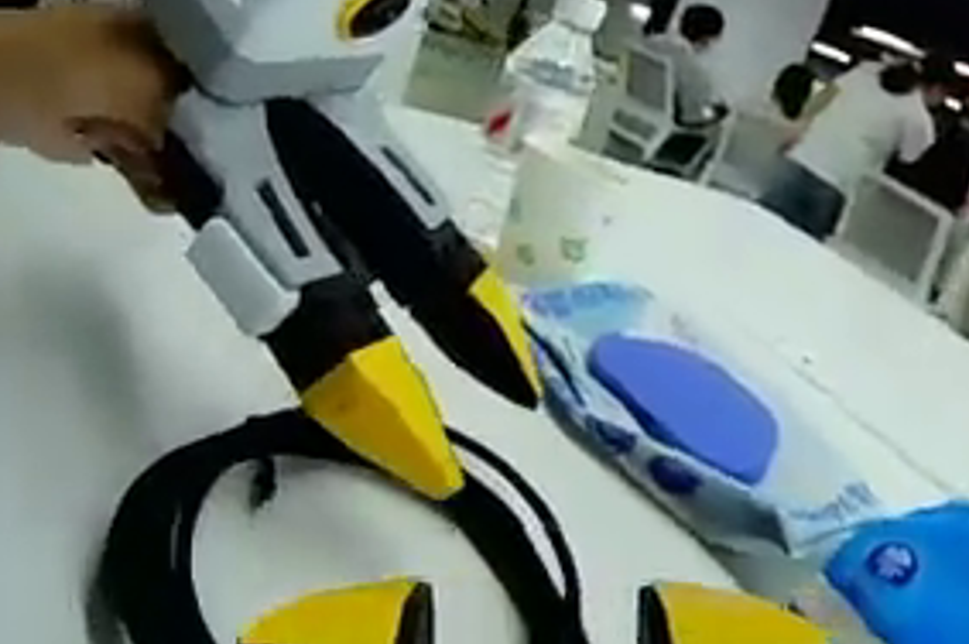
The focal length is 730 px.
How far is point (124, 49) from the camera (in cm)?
19.0
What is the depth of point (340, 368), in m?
0.178
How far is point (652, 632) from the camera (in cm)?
9.6
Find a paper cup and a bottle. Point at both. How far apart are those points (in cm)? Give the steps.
Paper cup: at (559, 220), depth ≈ 41.3 cm
Bottle: at (542, 101), depth ≈ 45.4 cm
Gap in the image plane ≈ 7.9 cm
Depth gap = 45.4 − 41.3 = 4.1 cm
Total distance = √(gap in the image plane² + depth gap²) = √(7.9² + 4.1²) = 8.9 cm
